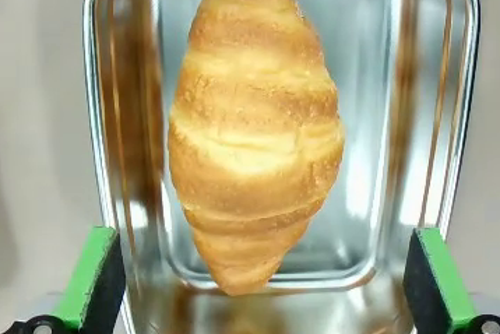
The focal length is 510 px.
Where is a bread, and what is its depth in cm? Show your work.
Pixel: (256, 133)
Opposite edges: (172, 109), (341, 150)
Apparent span = sqrt((341 - 172)**2 + (150 - 109)**2) = 174 px
Real span ~ 6.4 cm
Distance from the camera = focal length * real span / apparent span = 510 * 6.4 / 174 = 18.8 cm
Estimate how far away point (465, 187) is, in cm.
23.7
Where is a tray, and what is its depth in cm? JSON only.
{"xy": [390, 0], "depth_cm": 20.2}
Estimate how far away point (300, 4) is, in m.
0.206
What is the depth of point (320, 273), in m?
0.242
